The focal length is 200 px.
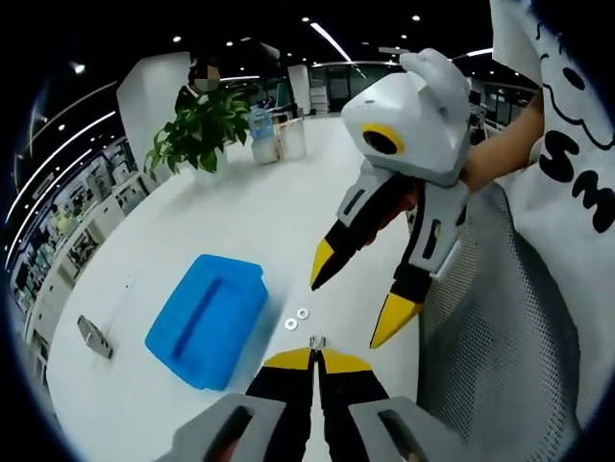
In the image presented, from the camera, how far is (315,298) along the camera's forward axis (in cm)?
26.5

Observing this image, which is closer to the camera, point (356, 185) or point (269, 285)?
point (356, 185)

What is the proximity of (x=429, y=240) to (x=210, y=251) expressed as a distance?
37.7 centimetres

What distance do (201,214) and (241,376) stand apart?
0.442m

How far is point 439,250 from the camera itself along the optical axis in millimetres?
112

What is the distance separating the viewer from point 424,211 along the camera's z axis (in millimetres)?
121

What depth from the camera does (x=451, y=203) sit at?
108mm

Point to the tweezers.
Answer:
[317, 342]

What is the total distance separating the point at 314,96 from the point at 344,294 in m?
5.862

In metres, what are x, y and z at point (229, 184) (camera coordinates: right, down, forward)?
(-0.285, -0.205, 0.592)

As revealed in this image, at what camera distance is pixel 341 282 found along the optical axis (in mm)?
278

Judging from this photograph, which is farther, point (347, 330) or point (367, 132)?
point (347, 330)

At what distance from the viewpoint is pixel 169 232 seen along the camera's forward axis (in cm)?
44.9

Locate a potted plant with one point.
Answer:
[196,140]

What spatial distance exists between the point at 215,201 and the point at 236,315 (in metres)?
0.427

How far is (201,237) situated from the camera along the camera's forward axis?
405mm

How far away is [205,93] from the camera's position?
0.423 meters

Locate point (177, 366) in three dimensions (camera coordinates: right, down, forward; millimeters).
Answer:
(-174, 148, 174)

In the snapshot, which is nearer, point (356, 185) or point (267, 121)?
point (356, 185)
